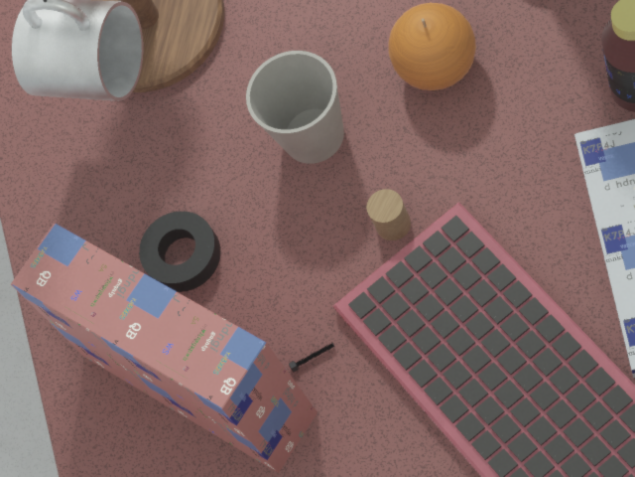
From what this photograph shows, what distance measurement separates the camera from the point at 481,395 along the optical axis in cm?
131.6

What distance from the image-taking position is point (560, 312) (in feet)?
4.366

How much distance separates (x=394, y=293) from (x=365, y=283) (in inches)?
0.99

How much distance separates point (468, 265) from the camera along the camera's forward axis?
136.0cm

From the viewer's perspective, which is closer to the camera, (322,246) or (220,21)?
(322,246)

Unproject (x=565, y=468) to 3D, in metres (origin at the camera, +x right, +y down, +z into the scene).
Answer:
(0.181, 0.168, 1.278)

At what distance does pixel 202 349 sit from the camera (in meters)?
1.227

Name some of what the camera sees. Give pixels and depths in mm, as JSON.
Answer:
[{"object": "cylinder", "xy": [389, 215], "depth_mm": 1372}, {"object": "bolt", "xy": [296, 365], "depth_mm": 1372}]

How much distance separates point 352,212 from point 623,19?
0.887 ft

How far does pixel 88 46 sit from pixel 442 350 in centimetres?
36.2

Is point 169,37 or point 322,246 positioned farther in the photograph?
point 169,37

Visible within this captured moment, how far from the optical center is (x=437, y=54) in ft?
4.575

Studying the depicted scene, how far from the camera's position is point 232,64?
1.505 meters

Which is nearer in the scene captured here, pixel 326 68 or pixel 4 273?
pixel 326 68

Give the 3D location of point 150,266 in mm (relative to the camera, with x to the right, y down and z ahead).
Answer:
(-136, 23, 1422)

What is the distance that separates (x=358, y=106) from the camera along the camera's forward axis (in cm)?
146.0

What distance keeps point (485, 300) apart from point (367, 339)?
0.316 feet

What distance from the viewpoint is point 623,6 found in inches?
51.69
